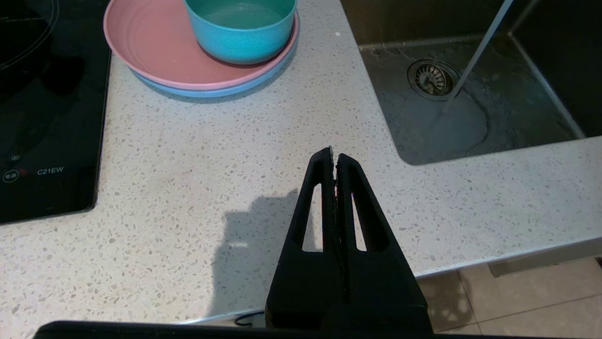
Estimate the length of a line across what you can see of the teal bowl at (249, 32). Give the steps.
Physical span ≈ 9.6 cm
Edges: (194, 32), (290, 32)
Apparent span = 290 - 194 = 96 px
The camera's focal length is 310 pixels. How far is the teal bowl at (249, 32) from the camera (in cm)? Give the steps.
Distance from the camera = focal length · physical span / apparent span = 310 · 9.6 / 96 = 31.0 cm
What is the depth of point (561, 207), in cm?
31.5
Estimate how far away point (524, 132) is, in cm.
57.4
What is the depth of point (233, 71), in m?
0.337
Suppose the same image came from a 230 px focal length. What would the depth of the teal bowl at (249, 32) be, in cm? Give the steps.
Distance from the camera = focal length · physical span / apparent span = 230 · 9.6 / 96 = 23.0 cm
